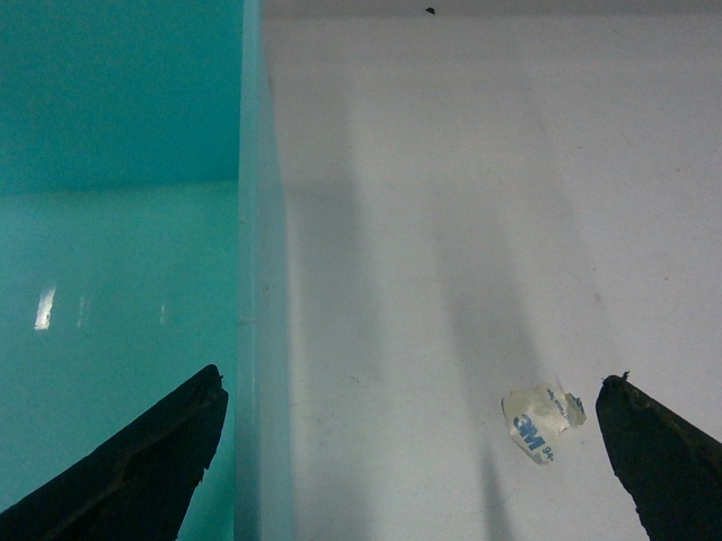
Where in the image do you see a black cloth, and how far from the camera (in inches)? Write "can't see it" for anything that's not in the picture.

can't see it

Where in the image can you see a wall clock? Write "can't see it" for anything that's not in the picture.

can't see it

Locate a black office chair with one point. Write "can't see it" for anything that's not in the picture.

can't see it

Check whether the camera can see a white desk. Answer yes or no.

Yes.

